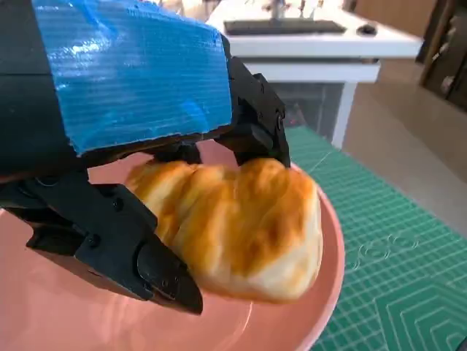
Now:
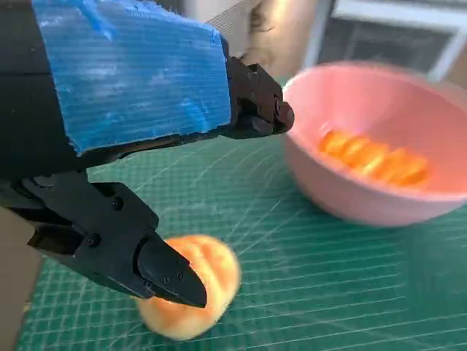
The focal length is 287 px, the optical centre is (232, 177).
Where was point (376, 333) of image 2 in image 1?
out of view
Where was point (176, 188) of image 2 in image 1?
out of view
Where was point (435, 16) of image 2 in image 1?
[320, 74]
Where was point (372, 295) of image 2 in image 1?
out of view
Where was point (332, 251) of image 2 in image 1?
out of view
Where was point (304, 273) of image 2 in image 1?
out of view
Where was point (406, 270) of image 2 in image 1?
out of view
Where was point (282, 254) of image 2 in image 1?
out of view
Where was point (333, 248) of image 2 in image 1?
out of view
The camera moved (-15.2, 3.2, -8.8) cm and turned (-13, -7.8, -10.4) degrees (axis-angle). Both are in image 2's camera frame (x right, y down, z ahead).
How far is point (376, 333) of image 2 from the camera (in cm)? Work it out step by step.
Match in image 1: out of view, so can't triangulate
Estimated depth ≈ 21.8 cm
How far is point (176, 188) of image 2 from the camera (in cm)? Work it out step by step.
Match in image 1: out of view, so can't triangulate
Estimated depth ≈ 31.0 cm
